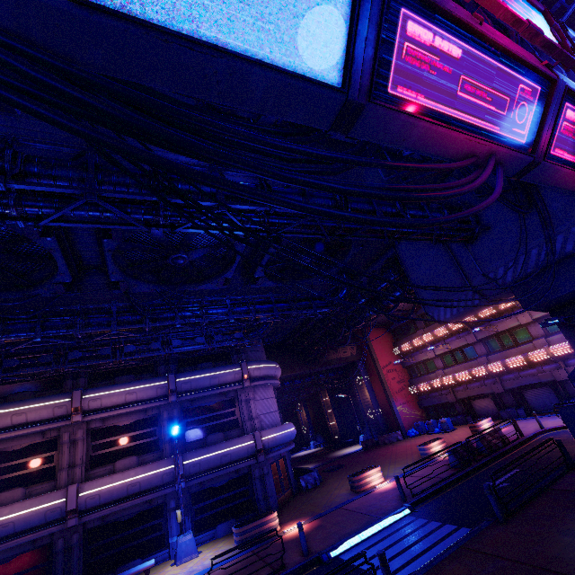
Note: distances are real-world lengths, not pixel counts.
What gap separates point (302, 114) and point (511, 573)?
37.7 ft

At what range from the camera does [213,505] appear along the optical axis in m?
17.1

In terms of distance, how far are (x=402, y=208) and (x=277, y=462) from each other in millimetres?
19167

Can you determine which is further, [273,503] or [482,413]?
[482,413]

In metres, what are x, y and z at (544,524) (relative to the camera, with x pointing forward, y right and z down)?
(8.88, 7.95, 7.31)

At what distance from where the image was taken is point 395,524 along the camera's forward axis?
12219mm

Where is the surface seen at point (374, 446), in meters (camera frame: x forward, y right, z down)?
(30.86, 9.31, 17.02)

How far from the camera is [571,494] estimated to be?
10.1 metres

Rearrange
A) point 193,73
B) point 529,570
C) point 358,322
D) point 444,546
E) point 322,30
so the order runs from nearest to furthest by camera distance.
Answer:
point 193,73, point 322,30, point 529,570, point 444,546, point 358,322

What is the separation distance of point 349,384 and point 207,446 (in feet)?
80.1

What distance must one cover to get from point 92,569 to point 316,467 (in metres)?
19.6

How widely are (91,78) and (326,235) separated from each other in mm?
6848

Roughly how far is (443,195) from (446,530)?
41.9ft

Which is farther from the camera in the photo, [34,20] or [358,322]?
[358,322]

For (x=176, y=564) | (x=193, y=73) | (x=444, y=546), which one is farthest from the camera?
(x=176, y=564)

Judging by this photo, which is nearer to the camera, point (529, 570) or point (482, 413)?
point (529, 570)

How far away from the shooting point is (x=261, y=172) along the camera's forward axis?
8.50 ft

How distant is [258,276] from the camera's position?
46.8 feet

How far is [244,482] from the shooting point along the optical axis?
60.0 feet

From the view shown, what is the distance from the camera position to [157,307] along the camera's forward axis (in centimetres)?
1366

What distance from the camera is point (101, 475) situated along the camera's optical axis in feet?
51.4

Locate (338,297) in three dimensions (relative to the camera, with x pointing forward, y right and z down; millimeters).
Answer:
(17875, 3156, 642)

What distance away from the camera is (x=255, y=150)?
4211mm
